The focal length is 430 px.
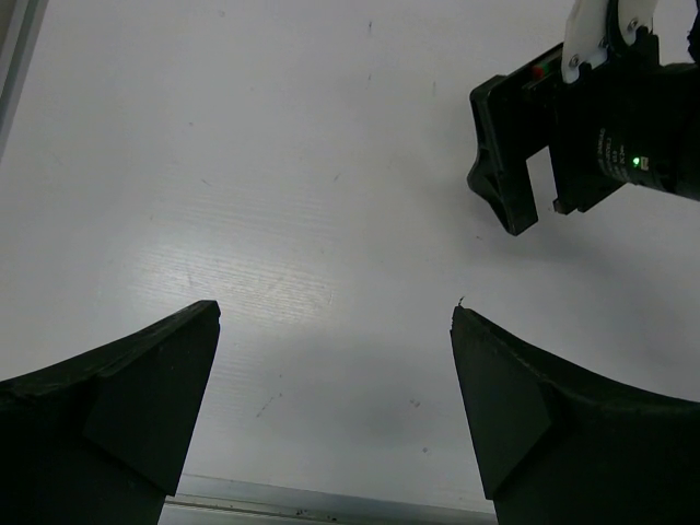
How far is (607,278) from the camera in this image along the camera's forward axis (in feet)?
1.332

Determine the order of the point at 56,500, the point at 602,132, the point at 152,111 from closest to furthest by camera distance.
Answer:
the point at 56,500 < the point at 602,132 < the point at 152,111

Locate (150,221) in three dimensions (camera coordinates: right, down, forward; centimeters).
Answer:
(-17.3, -3.9, 37.1)

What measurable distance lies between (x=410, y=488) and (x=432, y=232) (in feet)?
0.733

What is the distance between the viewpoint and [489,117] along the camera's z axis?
0.236 meters

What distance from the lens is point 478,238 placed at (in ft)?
1.308

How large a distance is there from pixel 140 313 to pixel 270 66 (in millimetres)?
253

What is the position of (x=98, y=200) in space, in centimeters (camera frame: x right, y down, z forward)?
(-21.8, -5.7, 36.9)

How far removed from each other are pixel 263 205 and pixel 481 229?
0.663ft

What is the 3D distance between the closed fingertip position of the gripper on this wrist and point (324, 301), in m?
0.228

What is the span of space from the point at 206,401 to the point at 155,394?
0.275m

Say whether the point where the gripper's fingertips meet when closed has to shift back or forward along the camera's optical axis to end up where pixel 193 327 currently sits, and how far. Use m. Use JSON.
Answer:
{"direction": "back", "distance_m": 0.022}

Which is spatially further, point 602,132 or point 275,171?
point 275,171

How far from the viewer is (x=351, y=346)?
1.227 ft

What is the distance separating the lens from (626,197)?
1.377ft

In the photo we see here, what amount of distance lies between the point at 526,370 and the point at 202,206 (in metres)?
0.342

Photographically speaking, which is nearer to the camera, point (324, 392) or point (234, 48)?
point (324, 392)

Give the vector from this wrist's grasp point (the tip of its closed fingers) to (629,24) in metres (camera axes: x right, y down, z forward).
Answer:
(0.151, -0.142, 0.071)

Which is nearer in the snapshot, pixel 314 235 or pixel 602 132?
pixel 602 132

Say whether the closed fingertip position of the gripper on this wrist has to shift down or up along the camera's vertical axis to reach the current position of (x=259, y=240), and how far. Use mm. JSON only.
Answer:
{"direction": "up", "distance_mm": 40}

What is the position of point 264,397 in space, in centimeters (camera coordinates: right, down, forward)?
(-7.2, 11.0, 36.1)

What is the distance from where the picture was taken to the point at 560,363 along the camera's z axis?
0.093 m

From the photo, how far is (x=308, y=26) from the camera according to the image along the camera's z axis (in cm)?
41.2

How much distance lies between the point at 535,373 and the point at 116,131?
0.408 metres

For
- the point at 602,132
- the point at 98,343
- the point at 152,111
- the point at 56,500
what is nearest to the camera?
the point at 56,500

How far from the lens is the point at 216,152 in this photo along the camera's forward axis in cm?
38.6

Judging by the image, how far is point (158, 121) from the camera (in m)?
0.384
